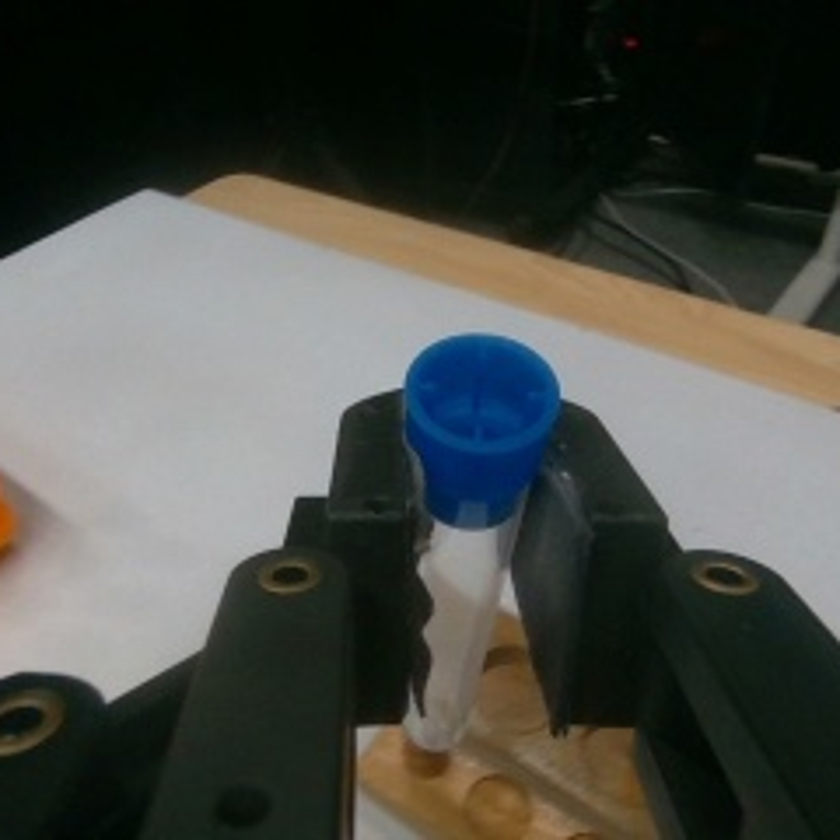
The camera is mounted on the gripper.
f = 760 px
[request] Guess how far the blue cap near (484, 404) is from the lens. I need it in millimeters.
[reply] Its depth is about 84mm.
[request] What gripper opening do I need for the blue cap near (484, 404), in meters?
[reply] The blue cap near (484, 404): about 0.014m.
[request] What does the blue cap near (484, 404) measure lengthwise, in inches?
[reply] 0.8in, roughly.
